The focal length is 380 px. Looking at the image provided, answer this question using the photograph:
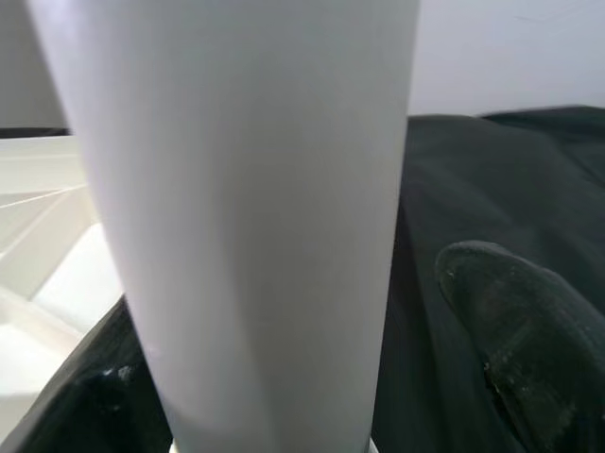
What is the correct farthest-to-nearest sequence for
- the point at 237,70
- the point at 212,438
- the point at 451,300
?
1. the point at 451,300
2. the point at 212,438
3. the point at 237,70

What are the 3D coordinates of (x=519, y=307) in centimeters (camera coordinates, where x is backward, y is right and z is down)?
(-6.7, 3.8, 1.5)

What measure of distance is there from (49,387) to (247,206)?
0.046 meters

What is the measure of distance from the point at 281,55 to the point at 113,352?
5.2 centimetres

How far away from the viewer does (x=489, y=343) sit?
7.4 centimetres

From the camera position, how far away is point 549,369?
62 mm

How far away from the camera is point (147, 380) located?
0.062 metres

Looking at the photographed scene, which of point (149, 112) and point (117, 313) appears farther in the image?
point (117, 313)

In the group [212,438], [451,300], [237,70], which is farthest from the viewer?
[451,300]

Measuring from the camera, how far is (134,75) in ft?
0.138

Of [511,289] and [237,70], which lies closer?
[237,70]

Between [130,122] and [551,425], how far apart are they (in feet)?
0.250

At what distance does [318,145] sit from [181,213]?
19mm

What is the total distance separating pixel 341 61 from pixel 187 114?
0.019m

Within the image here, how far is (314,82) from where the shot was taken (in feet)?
0.140

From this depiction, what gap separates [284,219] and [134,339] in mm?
34

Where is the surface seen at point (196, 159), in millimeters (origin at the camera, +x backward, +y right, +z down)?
(-46, -13, -8)

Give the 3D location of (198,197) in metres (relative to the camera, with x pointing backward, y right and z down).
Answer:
(-0.048, -0.013, -0.003)

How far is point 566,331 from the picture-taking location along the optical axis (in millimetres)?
60

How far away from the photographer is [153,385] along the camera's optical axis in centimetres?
6.3

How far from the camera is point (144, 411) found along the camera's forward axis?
6.3 cm

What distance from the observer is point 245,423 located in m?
0.060

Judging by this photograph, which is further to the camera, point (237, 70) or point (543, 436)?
point (543, 436)
